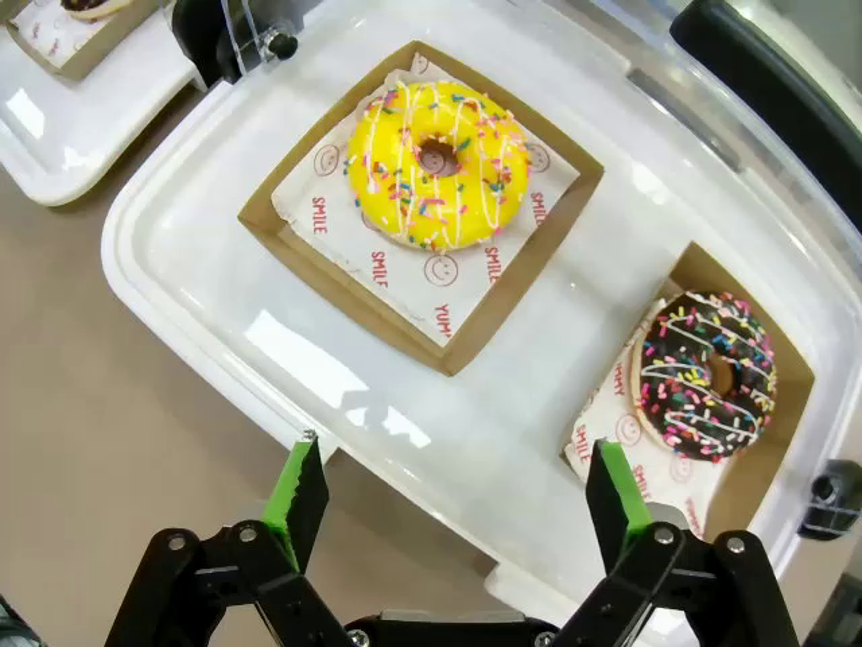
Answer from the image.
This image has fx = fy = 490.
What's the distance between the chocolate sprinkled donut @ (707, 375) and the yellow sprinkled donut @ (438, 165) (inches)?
7.0 in.

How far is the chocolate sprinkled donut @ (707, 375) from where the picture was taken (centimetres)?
22.6 cm.

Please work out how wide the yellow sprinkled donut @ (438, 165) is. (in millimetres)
90 mm.

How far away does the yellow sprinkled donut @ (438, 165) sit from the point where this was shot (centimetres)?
23.8 cm.

